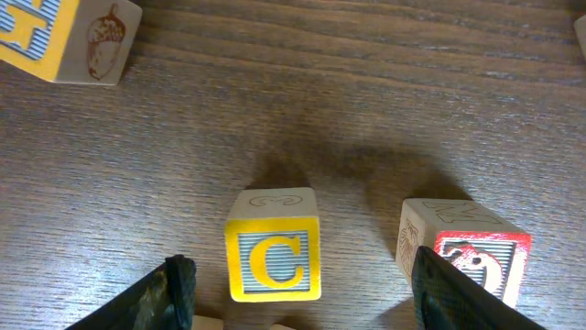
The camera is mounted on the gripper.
Operator: To keep the pale block at (66, 37) in view, which half of the photo should you cover, the left or right?
Robot: right
Operator: If a robot misplaced the pale block at (66, 37) onto the cube at (273, 219)'s location, which direction in the image fixes it, left or right?
Robot: left
